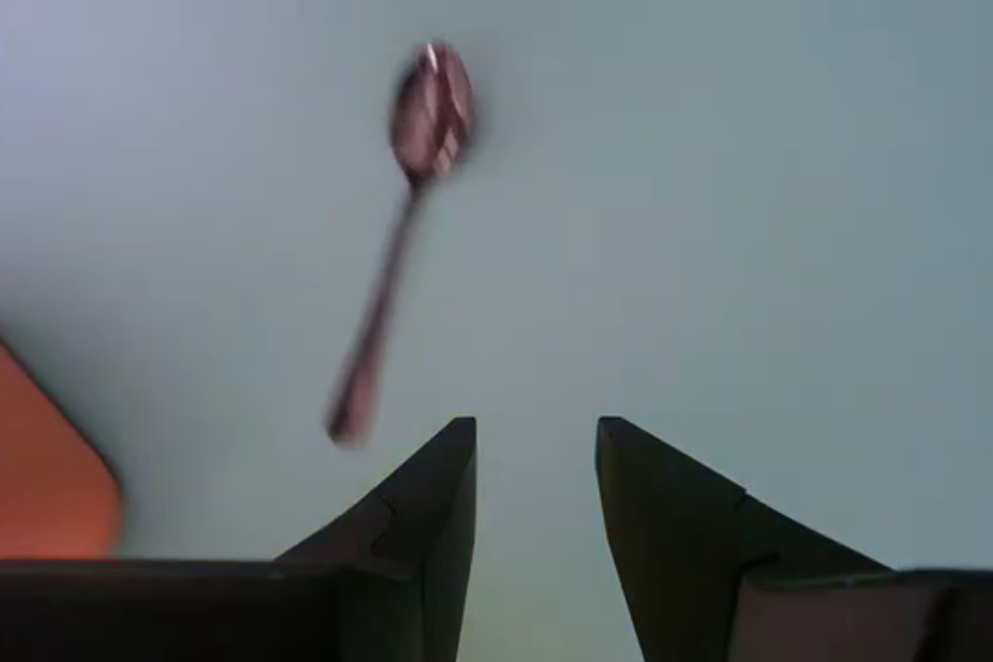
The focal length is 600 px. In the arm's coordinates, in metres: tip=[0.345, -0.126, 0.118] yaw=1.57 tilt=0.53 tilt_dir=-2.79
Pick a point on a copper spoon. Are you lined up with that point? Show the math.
Copper spoon: pixel (431, 122)
Going straight down, the gripper lands at: (571, 433)
Gap right in the image ≈ -0.053 m
Gap up in the image ≈ 0.126 m
Image right, in the arm's axes = (cos(yaw), sin(yaw)) = (cos(1.57), sin(1.57)) = (0.001, 1.000)
Image up, in the arm's axes = (-sin(yaw), cos(yaw)) = (-1.000, 0.001)
Move = gap right × image right + gap up × image up = -0.053 × (0.001, 1.000) + 0.126 × (-1.000, 0.001) = (-0.126, -0.053) m
New position = tip + move = (0.345, -0.126) + (-0.126, -0.053) = (0.219, -0.179) m
Distance to move = √((-0.126)² + (-0.053)²) = 0.137 m
Lined up (within 0.02 m)? 0.137 ≥ 0.02, so no
